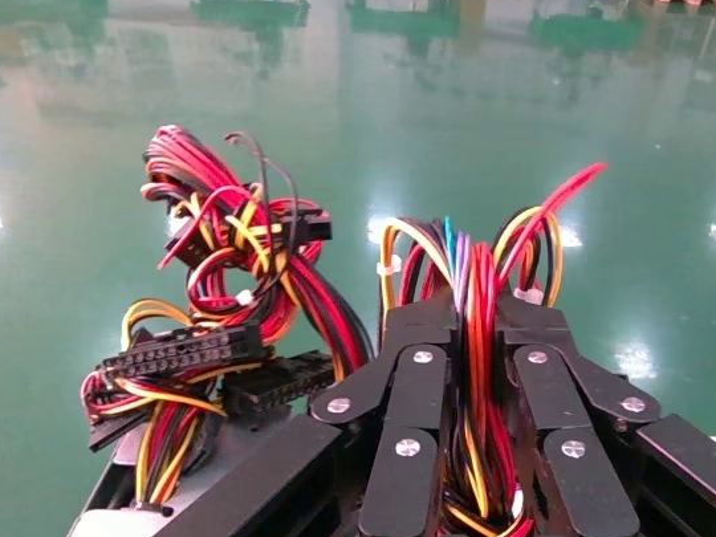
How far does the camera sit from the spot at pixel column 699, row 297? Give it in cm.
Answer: I'd say 175.0 cm.
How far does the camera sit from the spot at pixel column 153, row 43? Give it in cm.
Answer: I'd say 337.3 cm.
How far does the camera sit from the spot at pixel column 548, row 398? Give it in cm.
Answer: I'd say 9.9 cm.
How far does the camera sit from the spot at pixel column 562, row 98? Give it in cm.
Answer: I'd say 293.8 cm.
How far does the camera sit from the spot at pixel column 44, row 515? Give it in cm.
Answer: I'd say 128.6 cm.
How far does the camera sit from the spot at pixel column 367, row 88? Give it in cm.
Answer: I'd say 298.7 cm.
